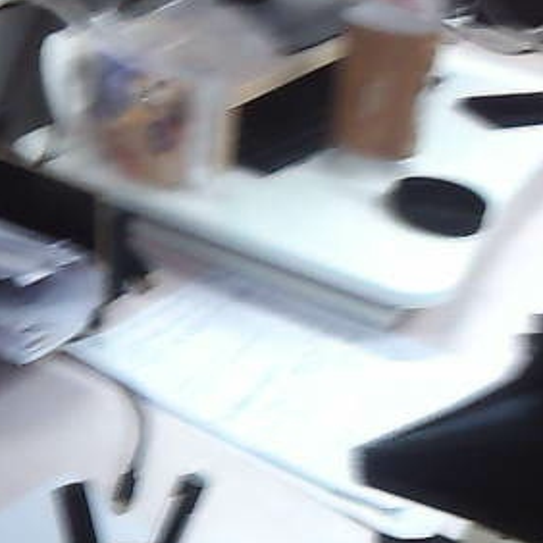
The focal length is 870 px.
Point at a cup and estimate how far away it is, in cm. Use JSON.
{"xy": [386, 68], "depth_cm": 83.2}
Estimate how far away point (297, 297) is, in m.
0.789
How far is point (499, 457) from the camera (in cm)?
25.8
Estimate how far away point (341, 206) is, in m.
0.834
